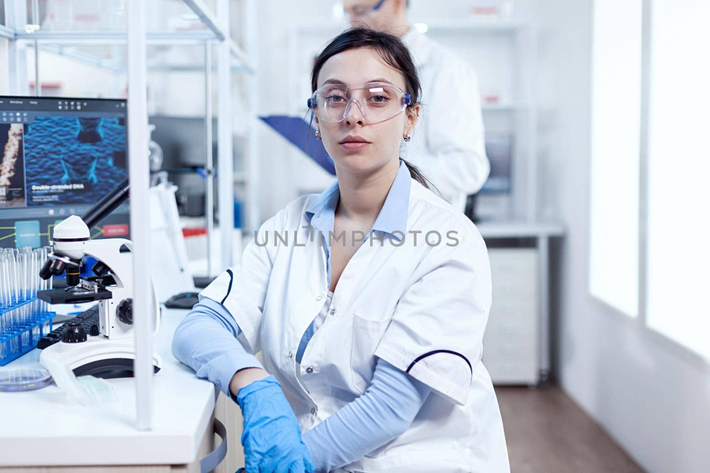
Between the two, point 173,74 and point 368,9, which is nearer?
point 368,9

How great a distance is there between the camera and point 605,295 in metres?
2.68

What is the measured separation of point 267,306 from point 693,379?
54.3 inches

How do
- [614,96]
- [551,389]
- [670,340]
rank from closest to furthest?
[670,340] → [614,96] → [551,389]

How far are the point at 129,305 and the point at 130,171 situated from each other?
313 mm

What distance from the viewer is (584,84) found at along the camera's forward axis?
2.83 meters

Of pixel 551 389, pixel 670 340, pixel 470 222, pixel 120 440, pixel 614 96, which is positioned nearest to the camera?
pixel 120 440

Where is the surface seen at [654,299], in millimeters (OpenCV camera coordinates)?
(1053, 220, 2186)

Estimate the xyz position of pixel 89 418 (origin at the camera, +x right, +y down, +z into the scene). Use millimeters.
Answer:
(-362, 248, 847)

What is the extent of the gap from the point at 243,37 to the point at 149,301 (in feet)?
7.42

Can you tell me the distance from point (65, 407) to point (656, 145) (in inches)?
79.5

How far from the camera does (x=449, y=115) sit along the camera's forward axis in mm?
2105

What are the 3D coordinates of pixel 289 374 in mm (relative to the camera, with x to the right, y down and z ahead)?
(-117, 249, 1119)

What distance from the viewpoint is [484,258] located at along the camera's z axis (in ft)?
3.60

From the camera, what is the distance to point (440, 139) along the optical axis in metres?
2.10

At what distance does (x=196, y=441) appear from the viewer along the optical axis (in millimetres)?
811

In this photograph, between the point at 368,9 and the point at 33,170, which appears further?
the point at 368,9

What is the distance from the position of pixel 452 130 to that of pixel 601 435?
4.68ft

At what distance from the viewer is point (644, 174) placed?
2.20m

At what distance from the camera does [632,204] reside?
2.43m

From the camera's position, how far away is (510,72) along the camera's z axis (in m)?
3.65

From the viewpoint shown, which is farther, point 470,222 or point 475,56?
point 475,56

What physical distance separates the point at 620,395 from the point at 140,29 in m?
2.25
